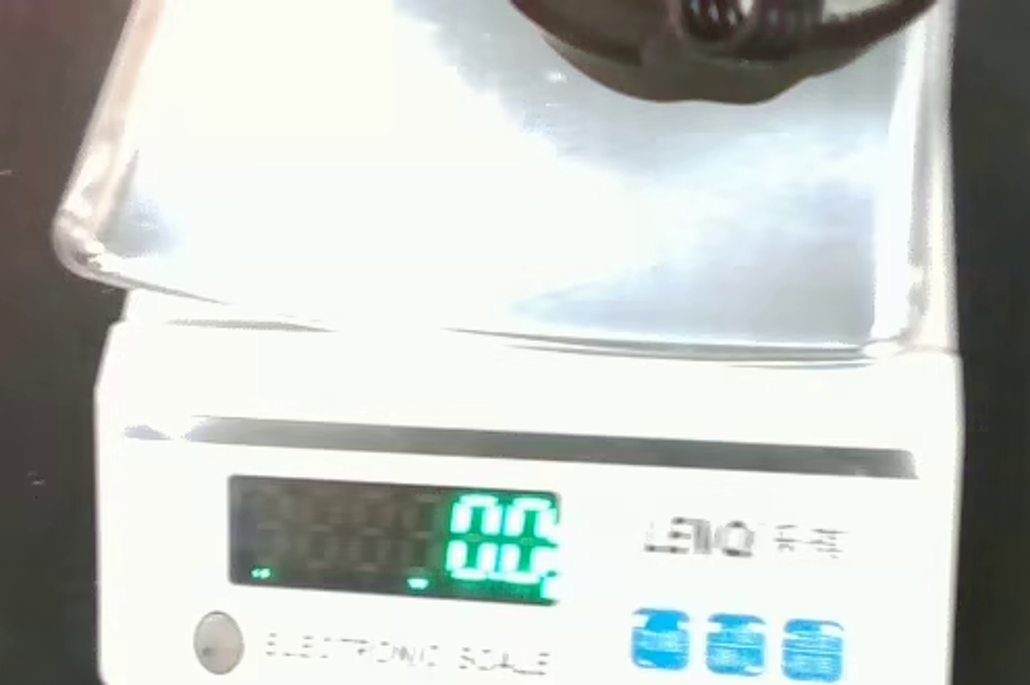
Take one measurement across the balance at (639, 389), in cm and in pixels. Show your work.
Real size ≈ 18.9 cm
Edge pixels: (96, 389), (960, 389)
Size in pixels = 960 - 96 = 864 px
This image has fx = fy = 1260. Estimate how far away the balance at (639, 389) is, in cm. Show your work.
Distance from the camera = focal length × real size / size in pixels = 1260 × 18.9 / 864 = 27.6 cm
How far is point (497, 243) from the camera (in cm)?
28.3
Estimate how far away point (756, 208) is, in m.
0.280
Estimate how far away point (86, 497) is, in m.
0.336
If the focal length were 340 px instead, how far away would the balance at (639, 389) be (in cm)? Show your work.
Distance from the camera = focal length × real size / size in pixels = 340 × 18.9 / 864 = 7.4 cm
